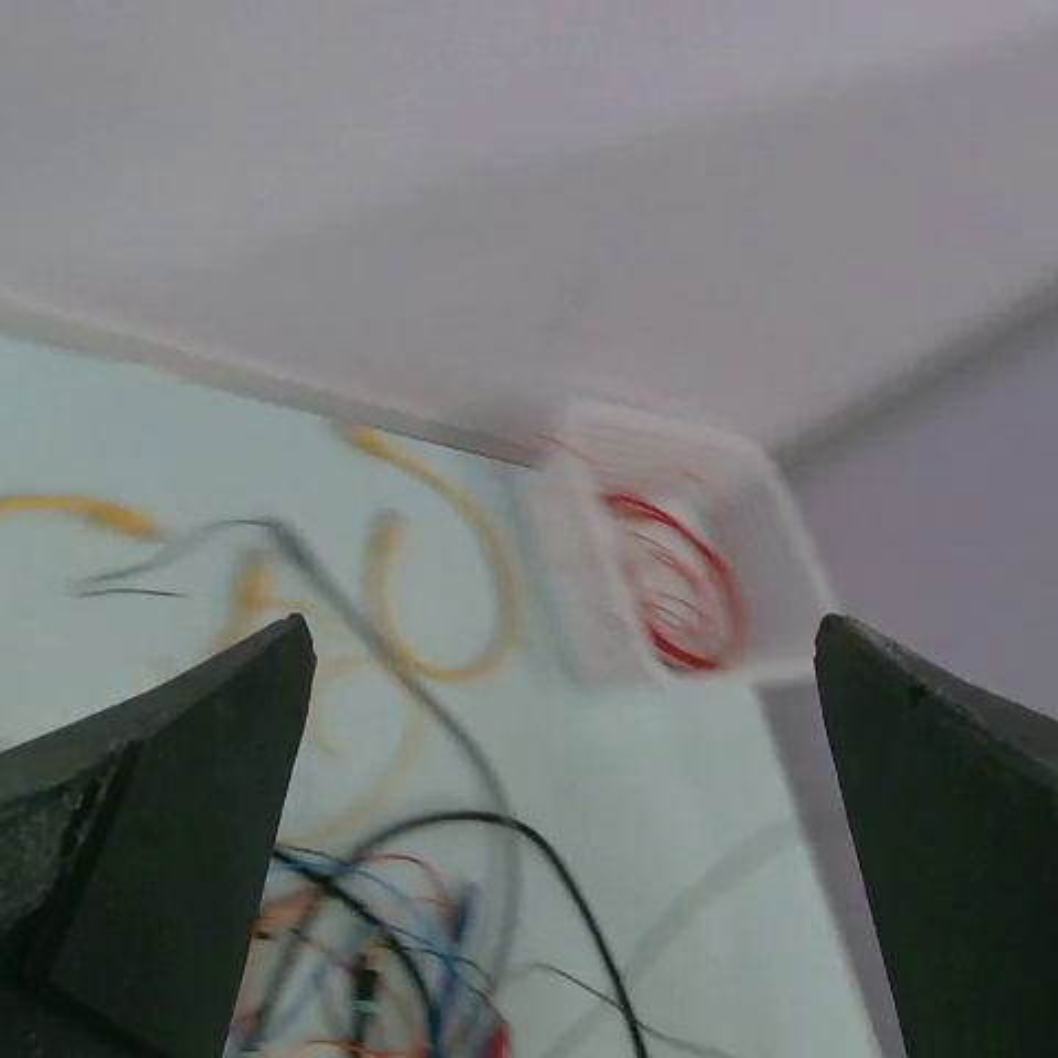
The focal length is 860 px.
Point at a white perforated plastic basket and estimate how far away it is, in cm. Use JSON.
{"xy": [704, 472], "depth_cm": 95.2}
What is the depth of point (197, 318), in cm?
59.1
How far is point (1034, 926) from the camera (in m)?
0.080
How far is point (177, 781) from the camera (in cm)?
9.8
